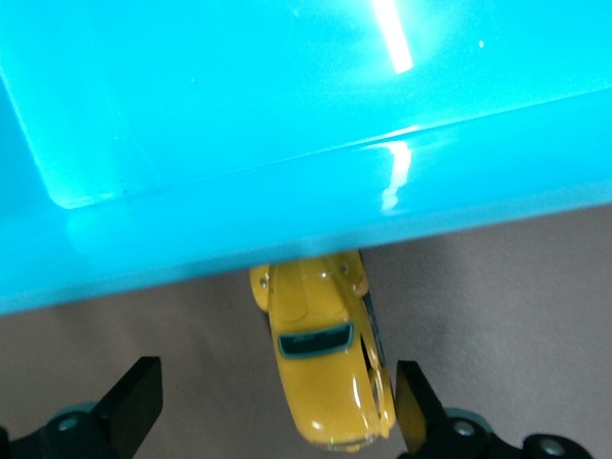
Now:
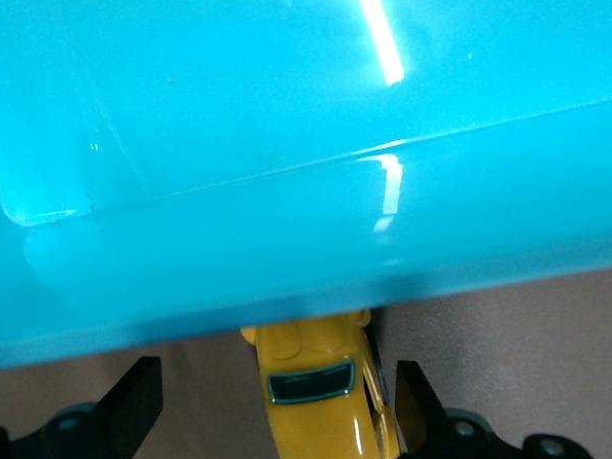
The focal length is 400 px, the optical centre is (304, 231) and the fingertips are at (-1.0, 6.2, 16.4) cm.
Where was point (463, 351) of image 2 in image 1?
[451, 319]
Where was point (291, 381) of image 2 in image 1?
[298, 341]
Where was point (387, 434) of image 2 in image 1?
[382, 389]
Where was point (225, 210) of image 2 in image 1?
[242, 194]
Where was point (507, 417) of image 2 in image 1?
[491, 378]
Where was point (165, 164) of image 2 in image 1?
[188, 154]
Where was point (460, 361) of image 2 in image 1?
[448, 328]
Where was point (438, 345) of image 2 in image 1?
[429, 313]
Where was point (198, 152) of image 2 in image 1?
[217, 144]
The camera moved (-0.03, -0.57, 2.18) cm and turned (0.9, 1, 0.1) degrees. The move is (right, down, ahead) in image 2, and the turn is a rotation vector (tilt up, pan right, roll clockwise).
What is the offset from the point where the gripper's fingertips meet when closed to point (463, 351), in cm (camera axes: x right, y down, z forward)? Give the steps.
In image 1: (451, 319)
Lens distortion: small
Without the rotation = (451, 319) rotated by (-0.9, -1, -0.1) degrees = (444, 325)
Disparity in y = 325 − 351 = -26 px
Pixels from centre = 325 − 231 = 94 px
Depth = (focal length × move down − pixels from centre × move ahead) ÷ disparity = (400 × (-0.57) − 94 × 2.18) ÷ (-26) = (-228 − 204.92) ÷ (-26) = -432.92 ÷ (-26) = 16.7 cm
Right of the camera = (x − centre x) × depth ÷ focal length = (463 − 304) × 16.7 ÷ 400 = 6.6 cm
Down from the camera = (y − centre y) × depth ÷ focal length = (351 − 231) × 16.7 ÷ 400 = 5.0 cm
From the fingertips = (right, down, depth) − fingertips = (6.6, 5.0, 16.7) − (-1.0, 6.2, 16.4) = (7.6, -1.2, 0.3) cm
If I closed now, would that point be between the fingertips? no
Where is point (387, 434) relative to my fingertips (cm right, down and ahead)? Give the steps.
In image 1: (382, 389)
Lens distortion: small
Without the rotation = (382, 389) rotated by (-0.9, -1, -0.1) degrees = (376, 396)
Disparity in y = 396 − 434 = -38 px
Pixels from centre = 396 − 231 = 165 px
Depth = (focal length × move down − pixels from centre × move ahead) ÷ disparity = (400 × (-0.57) − 165 × 2.18) ÷ (-38) = (-228 − 359.7) ÷ (-38) = -587.7 ÷ (-38) = 15.5 cm
Right of the camera = (x − centre x) × depth ÷ focal length = (387 − 304) × 15.5 ÷ 400 = 3.2 cm
Down from the camera = (y − centre y) × depth ÷ focal length = (434 − 231) × 15.5 ÷ 400 = 7.9 cm
From the fingertips = (right, down, depth) − fingertips = (3.2, 7.9, 15.5) − (-1.0, 6.2, 16.4) = (4.2, 1.7, -0.9) cm
If I closed now, would that point be between the fingertips? maybe
